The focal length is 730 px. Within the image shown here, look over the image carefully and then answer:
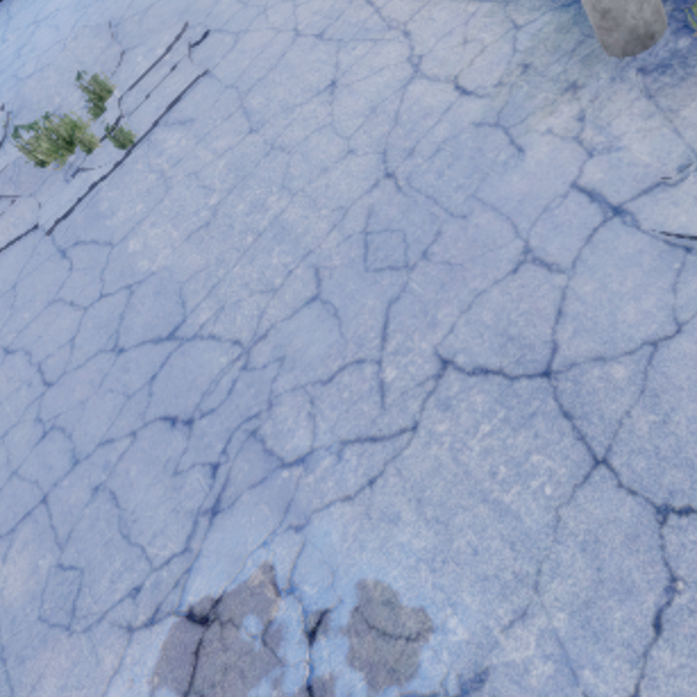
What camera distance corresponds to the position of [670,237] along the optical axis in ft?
12.5

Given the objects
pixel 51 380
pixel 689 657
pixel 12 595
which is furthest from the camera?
pixel 51 380

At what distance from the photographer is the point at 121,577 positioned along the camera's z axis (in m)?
5.19

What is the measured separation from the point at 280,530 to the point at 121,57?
24.2 ft

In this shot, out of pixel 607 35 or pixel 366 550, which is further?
pixel 607 35

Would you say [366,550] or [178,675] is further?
[178,675]

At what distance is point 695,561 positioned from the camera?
121 inches

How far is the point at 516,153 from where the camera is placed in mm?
4848

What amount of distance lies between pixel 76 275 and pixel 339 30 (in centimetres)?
343

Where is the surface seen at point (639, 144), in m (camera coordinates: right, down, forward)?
(1.83, -1.29, 4.20)

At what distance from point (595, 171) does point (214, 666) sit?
3.62 m

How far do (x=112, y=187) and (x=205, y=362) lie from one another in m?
3.17

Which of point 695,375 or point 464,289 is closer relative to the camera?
point 695,375

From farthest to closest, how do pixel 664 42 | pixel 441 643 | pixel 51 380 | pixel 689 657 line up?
pixel 51 380
pixel 664 42
pixel 441 643
pixel 689 657

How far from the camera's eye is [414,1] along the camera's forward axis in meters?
6.53

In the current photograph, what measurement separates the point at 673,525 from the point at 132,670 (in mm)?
3244

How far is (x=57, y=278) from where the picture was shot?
767cm

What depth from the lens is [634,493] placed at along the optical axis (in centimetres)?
336

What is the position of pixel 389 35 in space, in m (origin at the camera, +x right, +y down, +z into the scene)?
(0.39, -2.90, 6.49)

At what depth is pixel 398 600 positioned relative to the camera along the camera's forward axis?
3902mm

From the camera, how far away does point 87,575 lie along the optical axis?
5.39 meters

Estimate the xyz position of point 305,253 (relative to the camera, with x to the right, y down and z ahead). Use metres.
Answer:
(-0.28, -0.75, 5.68)

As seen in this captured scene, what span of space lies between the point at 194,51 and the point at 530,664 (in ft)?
25.0
